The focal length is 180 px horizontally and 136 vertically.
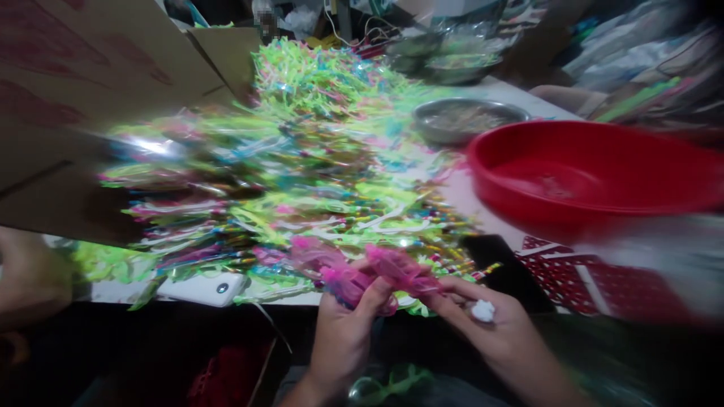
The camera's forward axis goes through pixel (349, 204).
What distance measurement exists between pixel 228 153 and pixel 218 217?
15.5cm

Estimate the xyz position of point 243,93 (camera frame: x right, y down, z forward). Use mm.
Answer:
(-451, -629, 761)

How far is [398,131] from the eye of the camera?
2.315ft

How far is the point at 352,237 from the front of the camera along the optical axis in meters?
0.312

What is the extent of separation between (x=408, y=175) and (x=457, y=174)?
14.0cm

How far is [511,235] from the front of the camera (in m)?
0.372

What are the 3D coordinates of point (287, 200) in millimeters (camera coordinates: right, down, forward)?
(-108, -10, 312)

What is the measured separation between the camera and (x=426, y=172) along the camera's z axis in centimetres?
52.2

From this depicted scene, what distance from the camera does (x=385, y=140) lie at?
67.5 centimetres

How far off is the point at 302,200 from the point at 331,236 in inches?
3.82

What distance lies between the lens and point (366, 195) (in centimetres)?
34.3

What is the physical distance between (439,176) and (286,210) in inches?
17.20

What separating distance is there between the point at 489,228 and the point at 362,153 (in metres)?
0.410

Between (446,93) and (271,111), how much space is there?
88.3 cm

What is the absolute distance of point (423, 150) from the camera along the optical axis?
2.018ft

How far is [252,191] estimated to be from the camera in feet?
1.164

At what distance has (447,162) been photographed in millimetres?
539

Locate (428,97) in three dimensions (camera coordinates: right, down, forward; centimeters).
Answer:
(38.5, -69.5, 87.1)
